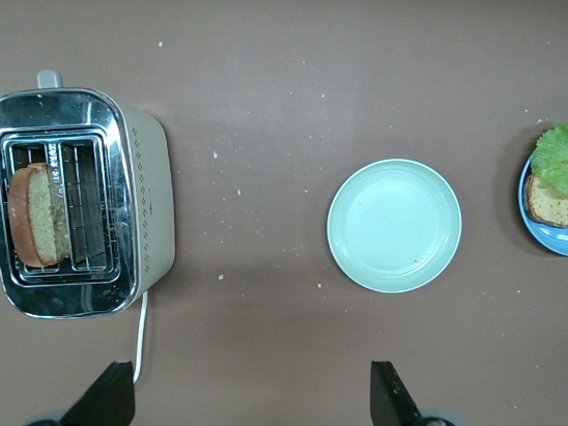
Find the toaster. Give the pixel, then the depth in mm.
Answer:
(75, 203), 442 mm

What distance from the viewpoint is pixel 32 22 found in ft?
1.881

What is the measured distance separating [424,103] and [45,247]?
0.526m

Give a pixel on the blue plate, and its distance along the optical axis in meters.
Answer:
[566,240], 0.604 meters

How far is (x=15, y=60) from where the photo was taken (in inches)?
22.75

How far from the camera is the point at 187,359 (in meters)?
0.625

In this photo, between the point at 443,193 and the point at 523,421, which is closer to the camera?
the point at 443,193

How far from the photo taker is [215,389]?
0.631m

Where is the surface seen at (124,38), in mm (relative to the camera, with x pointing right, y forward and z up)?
(-230, 578, 252)

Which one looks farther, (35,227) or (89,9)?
(89,9)

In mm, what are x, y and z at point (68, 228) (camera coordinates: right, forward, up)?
(-230, 424, -17)

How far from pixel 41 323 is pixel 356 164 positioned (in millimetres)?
545

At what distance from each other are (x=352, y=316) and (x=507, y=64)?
439mm

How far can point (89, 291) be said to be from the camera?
0.427 meters

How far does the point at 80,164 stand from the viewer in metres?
0.456

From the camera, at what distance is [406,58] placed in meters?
0.588

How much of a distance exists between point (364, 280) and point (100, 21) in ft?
1.773

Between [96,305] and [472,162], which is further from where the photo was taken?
[472,162]

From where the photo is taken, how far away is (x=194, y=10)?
22.67 inches

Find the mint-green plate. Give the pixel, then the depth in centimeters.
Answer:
[395, 225], 60.3 centimeters
